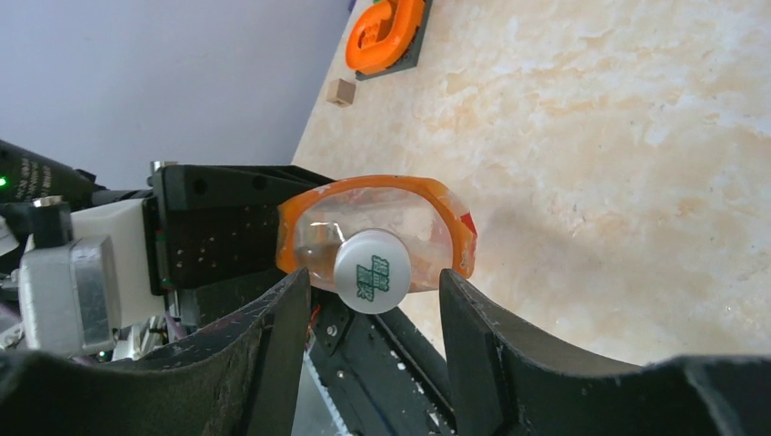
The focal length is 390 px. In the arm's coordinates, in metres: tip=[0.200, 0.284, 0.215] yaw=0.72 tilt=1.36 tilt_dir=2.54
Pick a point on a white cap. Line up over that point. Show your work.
White cap: at (373, 267)
Where the gripper would land: (375, 274)
Offset right in the image: about 0.000 m
Offset up in the image: about 0.003 m
Image right, in the arm's axes = (cos(yaw), sin(yaw)) = (cos(0.72), sin(0.72)) = (0.752, 0.659)
Image up, in the arm's axes = (-sin(yaw), cos(yaw)) = (-0.659, 0.752)
Move = offset right * image right + offset up * image up = 0.000 * (0.752, 0.659) + 0.003 * (-0.659, 0.752) = (-0.002, 0.002) m
New position = tip + move = (0.200, 0.284) + (-0.002, 0.002) = (0.198, 0.286) m
Distance to move = sqrt((-0.002)^2 + 0.002^2) = 0.003 m
Lined up before moving (within 0.02 m)? 0.003 < 0.02, so yes
